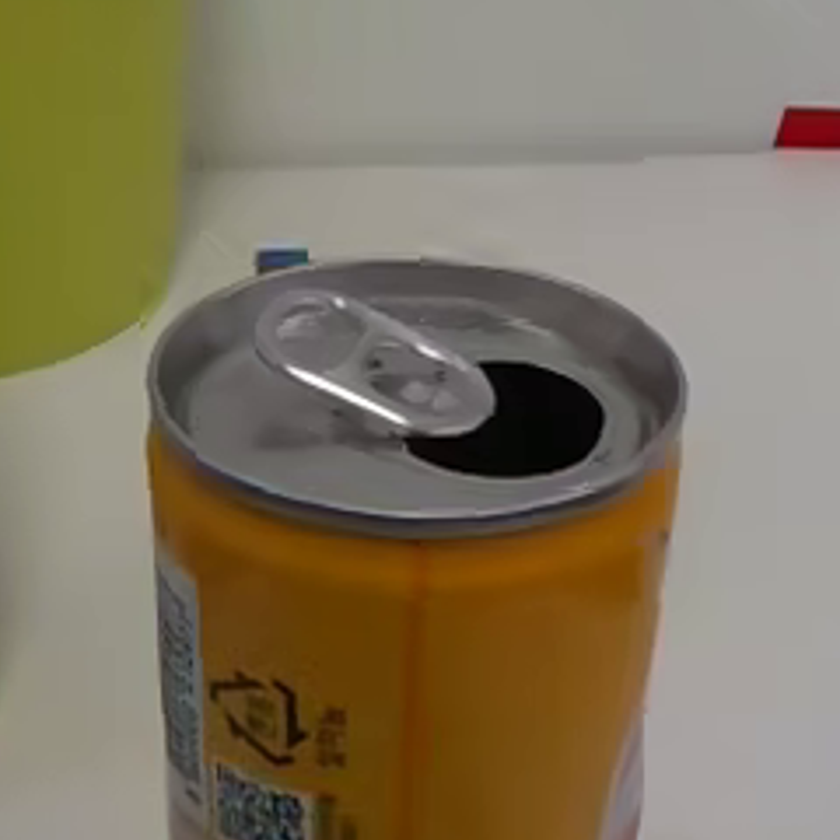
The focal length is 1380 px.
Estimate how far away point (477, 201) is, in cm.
53.8
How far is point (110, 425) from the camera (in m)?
0.384
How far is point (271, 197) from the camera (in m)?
0.540
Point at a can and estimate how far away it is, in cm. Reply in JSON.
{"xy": [407, 589], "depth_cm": 11.4}
